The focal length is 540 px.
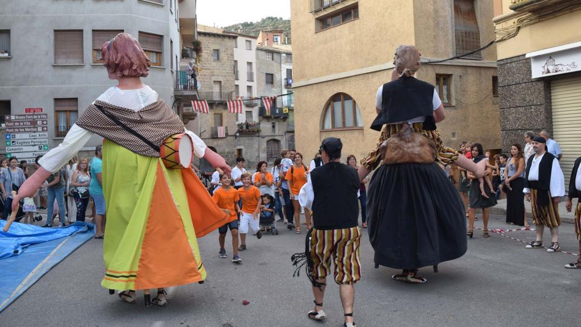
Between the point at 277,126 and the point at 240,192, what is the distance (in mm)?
49979

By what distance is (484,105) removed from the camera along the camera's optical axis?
2006 centimetres

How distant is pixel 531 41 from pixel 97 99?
12523 mm

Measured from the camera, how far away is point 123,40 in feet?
17.7

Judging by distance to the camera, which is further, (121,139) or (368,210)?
(368,210)

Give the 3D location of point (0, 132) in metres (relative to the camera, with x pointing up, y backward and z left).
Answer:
(1.28, -22.31, 11.94)

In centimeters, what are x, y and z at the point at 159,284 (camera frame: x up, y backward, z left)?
(-111, -497, 120)

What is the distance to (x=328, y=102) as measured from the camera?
22156 millimetres

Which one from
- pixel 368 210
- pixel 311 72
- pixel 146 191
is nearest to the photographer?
pixel 146 191

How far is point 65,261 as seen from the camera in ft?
27.5

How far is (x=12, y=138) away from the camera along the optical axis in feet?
50.0

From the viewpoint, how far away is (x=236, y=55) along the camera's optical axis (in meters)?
56.9

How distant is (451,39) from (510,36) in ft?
13.7

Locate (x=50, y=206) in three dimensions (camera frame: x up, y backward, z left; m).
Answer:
(-1.01, -12.78, 5.66)

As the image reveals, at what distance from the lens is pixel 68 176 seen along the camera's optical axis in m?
13.0

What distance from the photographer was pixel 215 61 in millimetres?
54031

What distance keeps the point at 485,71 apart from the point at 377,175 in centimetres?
1550

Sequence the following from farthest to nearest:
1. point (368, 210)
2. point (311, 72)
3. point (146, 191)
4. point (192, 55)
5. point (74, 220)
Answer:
1. point (192, 55)
2. point (311, 72)
3. point (74, 220)
4. point (368, 210)
5. point (146, 191)

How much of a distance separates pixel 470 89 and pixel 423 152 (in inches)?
587

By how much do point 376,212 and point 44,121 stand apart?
1227 centimetres

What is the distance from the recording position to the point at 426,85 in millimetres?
5926

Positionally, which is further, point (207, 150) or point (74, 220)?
point (74, 220)

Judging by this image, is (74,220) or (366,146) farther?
(366,146)
